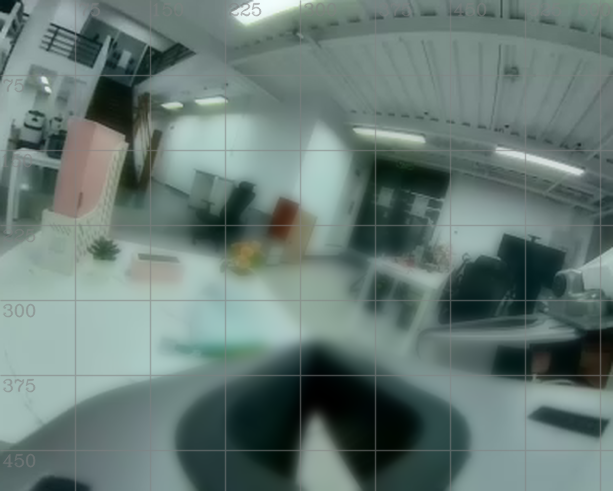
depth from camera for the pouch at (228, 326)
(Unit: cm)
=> 44
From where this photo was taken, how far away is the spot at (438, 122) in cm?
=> 301
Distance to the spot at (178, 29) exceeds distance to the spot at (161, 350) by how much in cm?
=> 183
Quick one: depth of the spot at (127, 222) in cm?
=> 291
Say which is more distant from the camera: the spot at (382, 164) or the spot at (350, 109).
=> spot at (382, 164)
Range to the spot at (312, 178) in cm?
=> 380
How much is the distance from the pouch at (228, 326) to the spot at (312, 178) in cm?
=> 359
